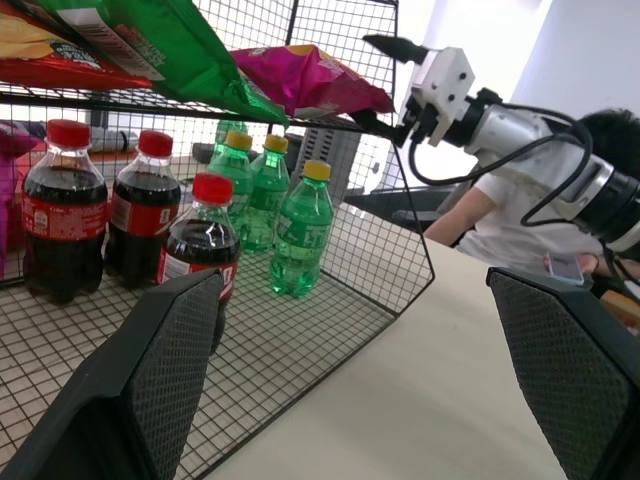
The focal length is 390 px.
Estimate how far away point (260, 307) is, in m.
0.423
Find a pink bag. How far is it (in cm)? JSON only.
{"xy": [301, 79], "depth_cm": 30.9}
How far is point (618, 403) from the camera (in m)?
0.059
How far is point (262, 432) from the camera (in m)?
0.281
